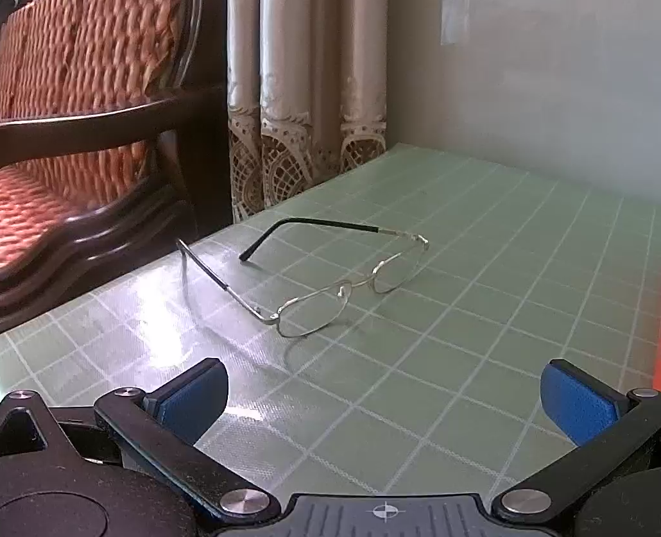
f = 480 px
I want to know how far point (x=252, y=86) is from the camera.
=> From the lens, point (x=252, y=86) is about 57.5 centimeters away.
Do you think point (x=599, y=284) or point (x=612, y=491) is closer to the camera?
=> Measured from the camera, the closer of point (x=599, y=284) and point (x=612, y=491) is point (x=612, y=491).
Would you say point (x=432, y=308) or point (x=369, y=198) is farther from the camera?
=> Out of point (x=432, y=308) and point (x=369, y=198), the one further from the camera is point (x=369, y=198).
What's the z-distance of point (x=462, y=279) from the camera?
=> The depth of point (x=462, y=279) is 31.6 centimeters.
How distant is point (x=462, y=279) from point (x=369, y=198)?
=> The distance of point (x=369, y=198) from point (x=462, y=279) is about 15.5 centimeters.
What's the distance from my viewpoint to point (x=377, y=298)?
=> The distance between the lens and point (x=377, y=298) is 29.9 centimeters.
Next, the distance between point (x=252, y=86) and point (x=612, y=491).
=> The distance separating point (x=252, y=86) and point (x=612, y=491) is roughly 59.9 centimeters.
